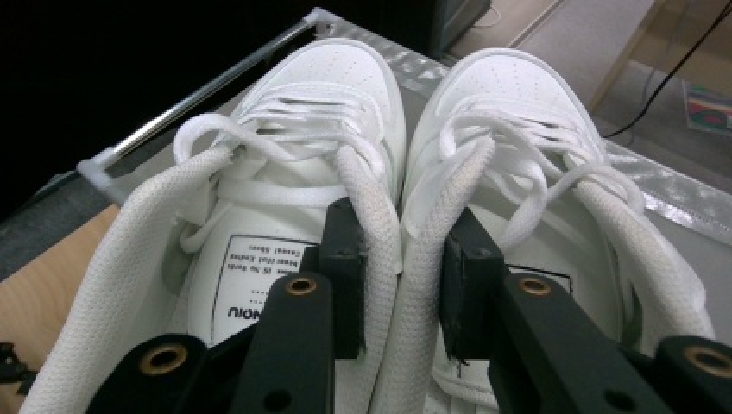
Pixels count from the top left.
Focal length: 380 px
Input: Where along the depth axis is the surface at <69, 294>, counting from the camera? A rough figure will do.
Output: Approximately 0.43 meters
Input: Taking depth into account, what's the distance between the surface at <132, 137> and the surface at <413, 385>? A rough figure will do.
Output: Approximately 0.30 meters
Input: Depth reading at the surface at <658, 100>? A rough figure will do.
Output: Approximately 1.53 meters
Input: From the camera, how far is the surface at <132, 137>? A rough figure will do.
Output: Approximately 0.30 meters
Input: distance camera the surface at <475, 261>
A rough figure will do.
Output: Approximately 0.08 meters
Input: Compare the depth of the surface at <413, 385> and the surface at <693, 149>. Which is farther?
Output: The surface at <693, 149>
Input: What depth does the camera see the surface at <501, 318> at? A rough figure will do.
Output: Approximately 0.07 meters
